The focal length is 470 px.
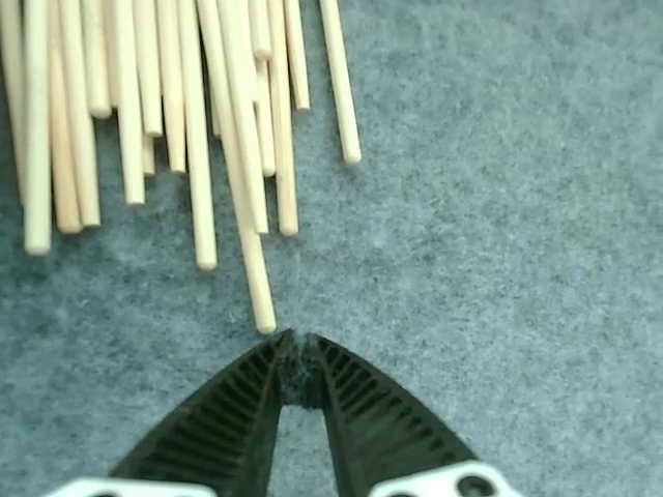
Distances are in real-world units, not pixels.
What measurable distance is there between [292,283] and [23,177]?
0.307 ft

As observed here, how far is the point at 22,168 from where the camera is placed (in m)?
0.148

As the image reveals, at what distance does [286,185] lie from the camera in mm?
169

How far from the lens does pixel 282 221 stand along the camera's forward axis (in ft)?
0.554

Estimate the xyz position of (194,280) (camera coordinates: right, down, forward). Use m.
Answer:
(-0.050, 0.011, 0.161)

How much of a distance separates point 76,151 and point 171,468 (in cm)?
11.3

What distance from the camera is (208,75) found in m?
0.166

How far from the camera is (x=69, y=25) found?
153 millimetres

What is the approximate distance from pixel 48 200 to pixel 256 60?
8.3 centimetres

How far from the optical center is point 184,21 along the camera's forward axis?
16.2 centimetres

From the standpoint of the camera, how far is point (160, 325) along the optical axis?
0.157 metres

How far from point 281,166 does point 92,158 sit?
6.1 centimetres

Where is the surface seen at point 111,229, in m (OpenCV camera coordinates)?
(-0.077, -0.007, 0.157)

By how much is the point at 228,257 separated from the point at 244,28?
0.262 ft

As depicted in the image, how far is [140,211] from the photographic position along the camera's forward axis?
0.525 ft

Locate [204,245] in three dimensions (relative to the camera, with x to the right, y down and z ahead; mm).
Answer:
(-45, -1, 157)

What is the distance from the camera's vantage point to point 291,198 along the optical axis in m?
0.170

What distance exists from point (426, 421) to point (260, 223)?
8.9 cm
